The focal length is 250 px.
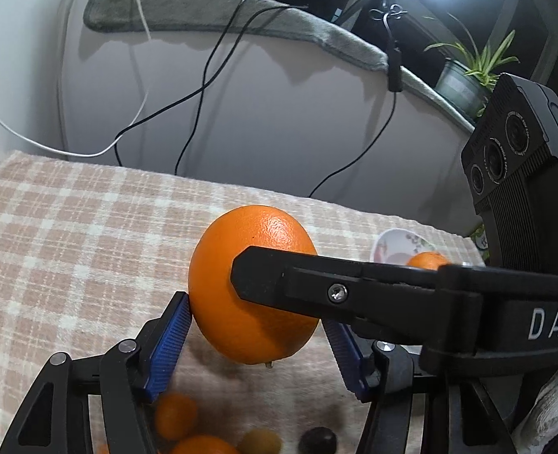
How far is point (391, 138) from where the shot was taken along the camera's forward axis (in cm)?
42.2

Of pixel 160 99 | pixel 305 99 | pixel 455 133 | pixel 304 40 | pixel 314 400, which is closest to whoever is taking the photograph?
pixel 314 400

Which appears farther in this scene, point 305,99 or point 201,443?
point 305,99

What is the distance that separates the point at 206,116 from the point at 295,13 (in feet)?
0.660

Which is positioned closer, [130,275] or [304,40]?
[130,275]

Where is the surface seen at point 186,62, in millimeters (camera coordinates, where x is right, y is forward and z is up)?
(-119, 273, 223)

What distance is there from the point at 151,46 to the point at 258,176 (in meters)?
0.284

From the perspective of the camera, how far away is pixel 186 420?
0.097 m

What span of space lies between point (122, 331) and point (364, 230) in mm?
272

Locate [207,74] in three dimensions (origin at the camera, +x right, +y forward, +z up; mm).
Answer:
(-95, 295, 211)

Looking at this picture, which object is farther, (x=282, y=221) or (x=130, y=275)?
(x=130, y=275)

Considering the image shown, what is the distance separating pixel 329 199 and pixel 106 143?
0.437m

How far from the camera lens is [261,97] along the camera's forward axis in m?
0.337

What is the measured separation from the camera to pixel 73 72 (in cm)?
22.4

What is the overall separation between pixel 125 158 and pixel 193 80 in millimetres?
179

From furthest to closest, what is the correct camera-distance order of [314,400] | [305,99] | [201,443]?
[305,99] → [314,400] → [201,443]

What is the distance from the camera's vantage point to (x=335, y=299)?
65mm

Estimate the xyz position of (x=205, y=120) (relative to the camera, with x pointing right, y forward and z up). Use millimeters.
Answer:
(-109, 348, 162)

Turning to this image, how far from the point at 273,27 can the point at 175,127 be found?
0.208 metres

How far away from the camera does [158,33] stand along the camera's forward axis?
23.0 cm

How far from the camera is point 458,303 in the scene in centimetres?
3.2

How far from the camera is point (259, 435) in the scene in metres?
0.106

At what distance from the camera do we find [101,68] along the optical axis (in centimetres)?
23.8
